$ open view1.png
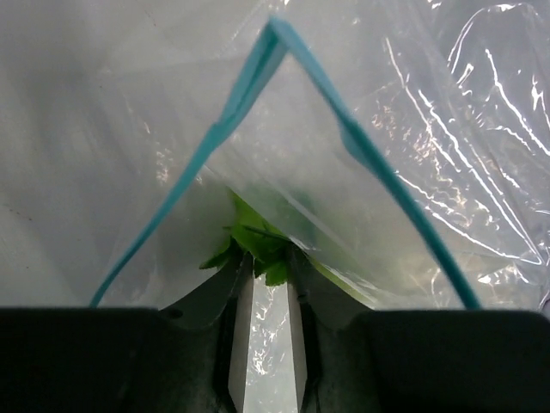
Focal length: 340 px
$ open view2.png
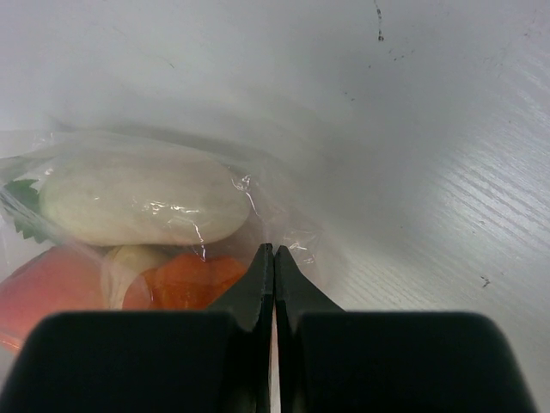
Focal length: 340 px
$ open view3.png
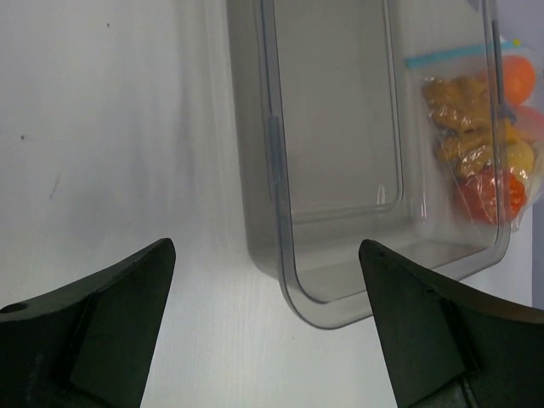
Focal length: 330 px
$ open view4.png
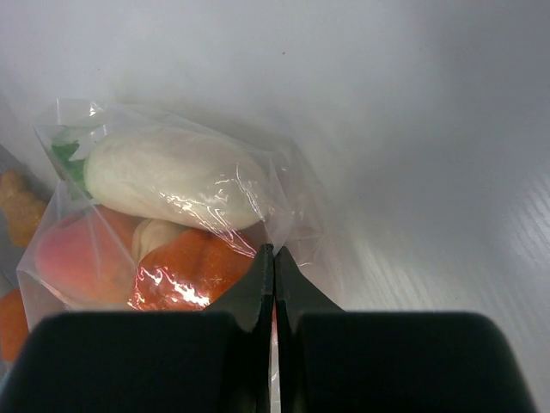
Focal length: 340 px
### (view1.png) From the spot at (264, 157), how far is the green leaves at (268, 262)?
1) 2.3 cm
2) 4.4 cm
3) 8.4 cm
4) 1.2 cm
2

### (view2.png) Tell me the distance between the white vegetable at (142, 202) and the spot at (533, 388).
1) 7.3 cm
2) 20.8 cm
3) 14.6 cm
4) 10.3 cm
2

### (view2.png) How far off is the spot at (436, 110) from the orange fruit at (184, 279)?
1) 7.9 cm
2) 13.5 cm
2

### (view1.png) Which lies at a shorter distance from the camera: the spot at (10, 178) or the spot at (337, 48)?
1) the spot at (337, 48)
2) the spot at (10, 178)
2

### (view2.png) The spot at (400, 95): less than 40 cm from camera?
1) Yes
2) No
1

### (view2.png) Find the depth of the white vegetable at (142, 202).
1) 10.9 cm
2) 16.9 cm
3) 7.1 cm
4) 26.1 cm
2

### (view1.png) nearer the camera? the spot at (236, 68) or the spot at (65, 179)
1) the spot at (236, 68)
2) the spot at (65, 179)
2

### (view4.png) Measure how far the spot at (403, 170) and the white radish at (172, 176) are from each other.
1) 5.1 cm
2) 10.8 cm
2

